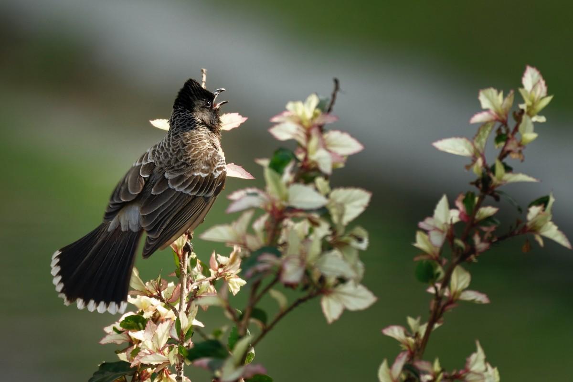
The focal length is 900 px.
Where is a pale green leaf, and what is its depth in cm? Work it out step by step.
Pixel: (348, 203)
Endpoints: (331, 212), (370, 192)
Size in pixels = sqrt((370 - 331)^2 + (212 - 192)^2) = 44 px
Real size ≈ 3.2 cm
Depth = focal length * real size / size in pixels = 900 * 3.2 / 44 = 65.5 cm
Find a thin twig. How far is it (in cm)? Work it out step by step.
Pixel: (446, 280)
Endpoints: (417, 358), (483, 192)
Size in pixels = sqrt((483 - 417)^2 + (358 - 192)^2) = 179 px
Real size ≈ 13.7 cm
Depth = focal length * real size / size in pixels = 900 * 13.7 / 179 = 68.9 cm
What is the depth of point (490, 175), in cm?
68.2
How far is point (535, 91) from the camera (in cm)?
68.8
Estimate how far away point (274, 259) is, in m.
0.629
